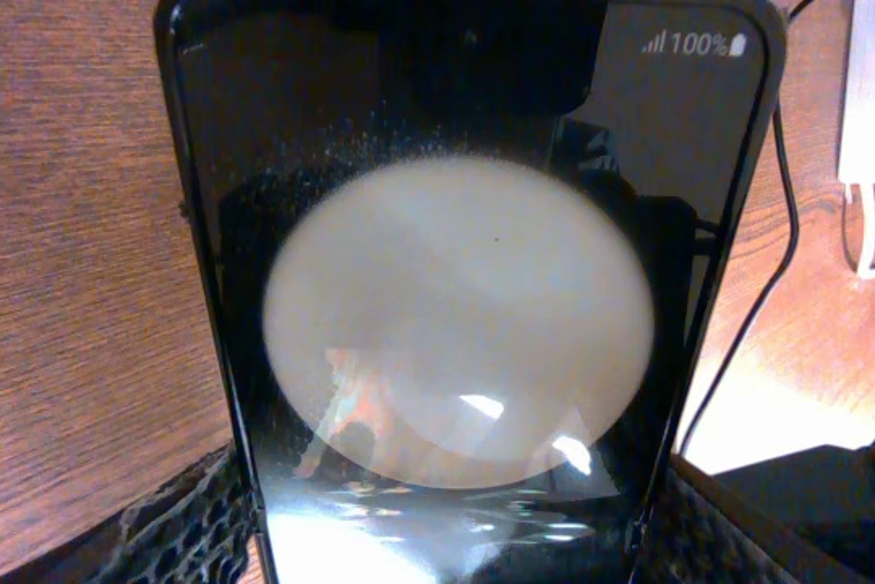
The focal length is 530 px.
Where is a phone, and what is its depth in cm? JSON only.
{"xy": [402, 122], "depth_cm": 6.6}
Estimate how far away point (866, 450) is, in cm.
11.6
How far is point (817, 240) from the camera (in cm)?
43.0
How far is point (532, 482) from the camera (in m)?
0.09
